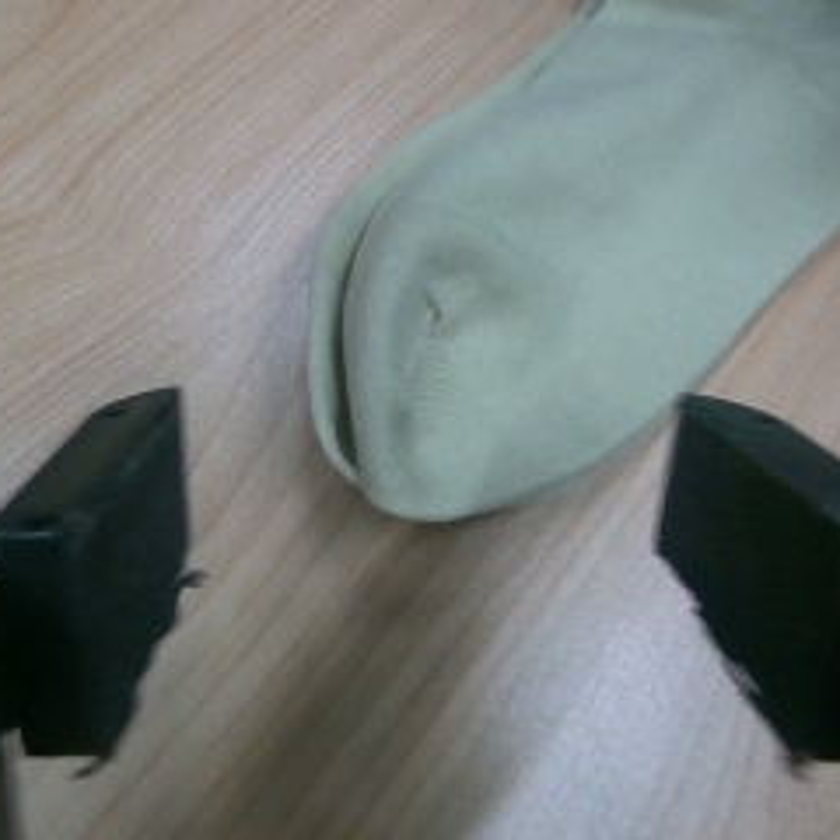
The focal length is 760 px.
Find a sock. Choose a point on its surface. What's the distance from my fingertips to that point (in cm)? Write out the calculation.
Where the fingertips would meet: at (422, 471), depth ≈ 11.4 cm
Sock: at (554, 260), depth ≈ 15.1 cm
Forward = object depth − fingertip depth = 15.1 − 11.4 = 3.7 cm
Right of the fingertips ≈ 3.0 cm
Down from the fingertips ≈ -3.9 cm
Distance = √(forward² + right² + down²) = √(3.7² + 3.0² + (-3.9)²) = 6.2 cm
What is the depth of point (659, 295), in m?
0.158
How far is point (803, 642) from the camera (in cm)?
7.2
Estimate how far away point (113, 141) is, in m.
0.162
